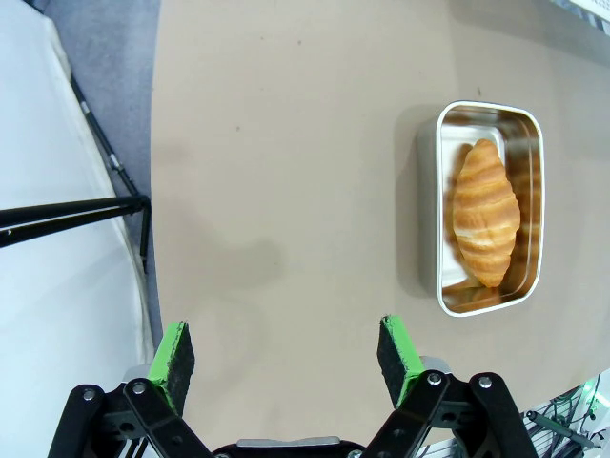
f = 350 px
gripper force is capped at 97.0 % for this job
Query: What's the 3D distance the bare desk at pixel (287, 143) to the spot at (85, 208)?
Result: 21.7 in
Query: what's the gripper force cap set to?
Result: 97.0 %
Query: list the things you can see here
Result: croissant, metal tray, table, gripper fingers, black poles, white sheet, cables
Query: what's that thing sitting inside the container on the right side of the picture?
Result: it's a golden-brown croissant.
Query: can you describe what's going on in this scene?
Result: a black gripper with green on its fingertips is open over a beige table. a shiny metal tray with a croissant in it sits off to the right. there's a white sheet and some black poles on the left, and some cables in the bottom right corner.
